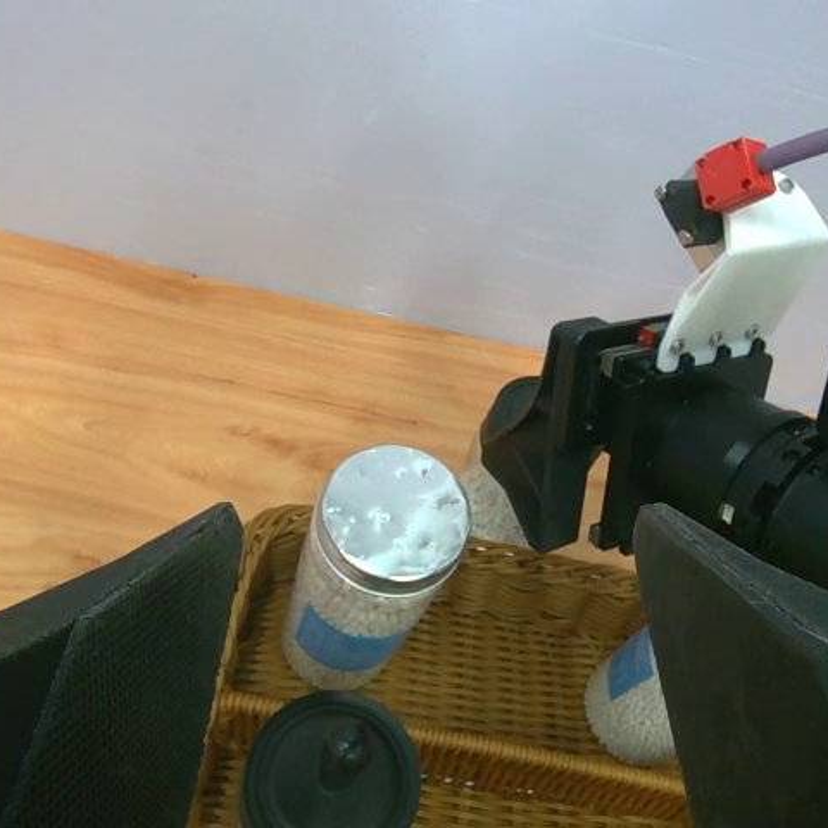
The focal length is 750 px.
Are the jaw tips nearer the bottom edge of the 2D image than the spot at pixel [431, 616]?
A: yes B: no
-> B
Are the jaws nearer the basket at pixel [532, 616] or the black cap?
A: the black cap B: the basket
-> A
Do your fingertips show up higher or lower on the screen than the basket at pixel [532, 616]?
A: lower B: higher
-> B
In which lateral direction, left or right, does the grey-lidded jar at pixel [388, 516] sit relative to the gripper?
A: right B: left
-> B
